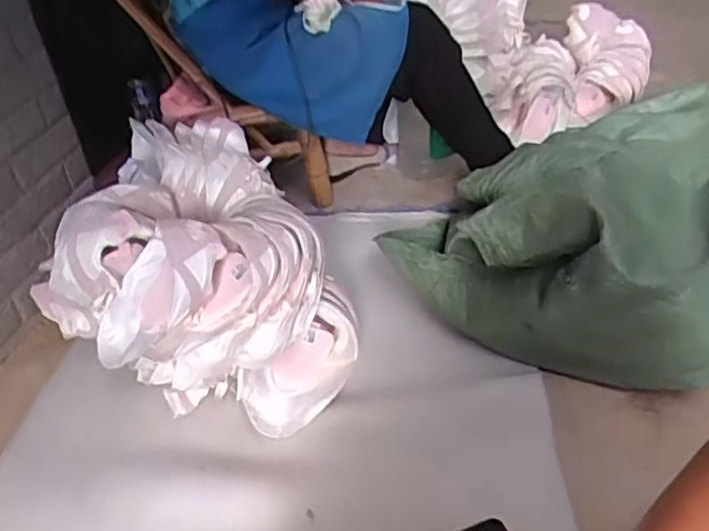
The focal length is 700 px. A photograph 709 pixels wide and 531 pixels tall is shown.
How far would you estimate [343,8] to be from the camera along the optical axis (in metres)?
1.45

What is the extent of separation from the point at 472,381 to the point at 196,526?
0.46 m

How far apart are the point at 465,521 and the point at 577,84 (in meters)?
1.65

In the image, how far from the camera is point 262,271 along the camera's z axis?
0.96m

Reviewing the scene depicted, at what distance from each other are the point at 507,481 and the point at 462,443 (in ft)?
0.29

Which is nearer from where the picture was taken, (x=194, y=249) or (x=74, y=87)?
(x=194, y=249)

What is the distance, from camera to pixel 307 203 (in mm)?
1648

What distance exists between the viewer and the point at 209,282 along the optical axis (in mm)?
947

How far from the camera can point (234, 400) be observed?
1101 millimetres

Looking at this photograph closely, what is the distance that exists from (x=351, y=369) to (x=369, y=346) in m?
0.07

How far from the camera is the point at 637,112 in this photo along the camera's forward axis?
1.55 m

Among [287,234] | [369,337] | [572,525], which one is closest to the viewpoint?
[572,525]

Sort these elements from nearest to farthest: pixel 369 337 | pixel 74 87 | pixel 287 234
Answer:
pixel 287 234 → pixel 369 337 → pixel 74 87

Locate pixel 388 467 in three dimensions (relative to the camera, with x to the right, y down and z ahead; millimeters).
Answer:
(48, 288, 999)

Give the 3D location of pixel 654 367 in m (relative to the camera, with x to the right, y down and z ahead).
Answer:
(0.440, 0.150, 1.024)

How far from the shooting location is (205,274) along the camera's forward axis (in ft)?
3.05

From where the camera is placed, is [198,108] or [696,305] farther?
[198,108]

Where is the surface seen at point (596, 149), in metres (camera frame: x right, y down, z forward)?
(0.490, -0.236, 1.419)

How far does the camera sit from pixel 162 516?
92.9cm

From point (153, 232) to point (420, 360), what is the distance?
46.7cm

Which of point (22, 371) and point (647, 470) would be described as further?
point (22, 371)

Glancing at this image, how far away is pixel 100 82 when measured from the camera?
5.674 ft

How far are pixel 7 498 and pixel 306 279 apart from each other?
498 mm
